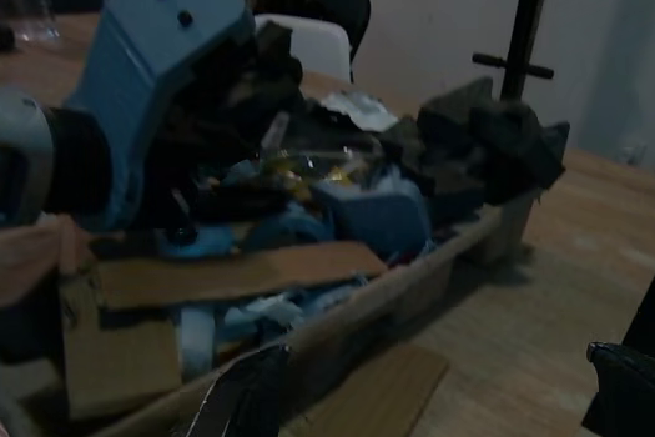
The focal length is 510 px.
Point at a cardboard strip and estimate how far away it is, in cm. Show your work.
Location: (134, 282)
Edge pixels: (98, 286), (382, 263)
Apparent size = √((382 − 98)² + (286 − 263)²) = 285 px
Actual size ≈ 12.0 cm
Depth = focal length × actual size ÷ apparent size = 510 × 12.0 ÷ 285 = 21.5 cm
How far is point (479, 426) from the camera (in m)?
0.235
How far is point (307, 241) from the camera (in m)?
0.261
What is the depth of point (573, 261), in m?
0.384
